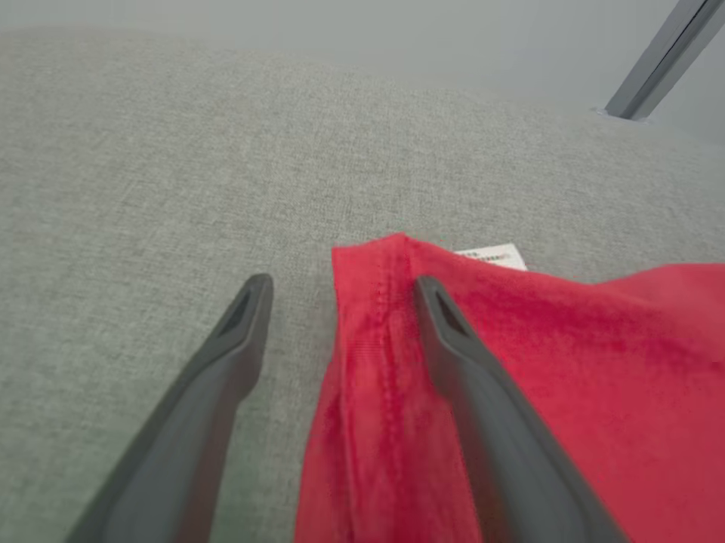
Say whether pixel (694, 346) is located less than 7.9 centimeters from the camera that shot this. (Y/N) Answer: N
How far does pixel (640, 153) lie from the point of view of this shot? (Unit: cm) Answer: 21.4 centimeters
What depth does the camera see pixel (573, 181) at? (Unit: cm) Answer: 18.0 centimeters
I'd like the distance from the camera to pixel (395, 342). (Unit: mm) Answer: 107 millimeters
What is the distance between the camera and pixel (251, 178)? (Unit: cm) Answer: 15.0 centimeters
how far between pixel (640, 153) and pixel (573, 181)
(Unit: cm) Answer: 7.4 centimeters
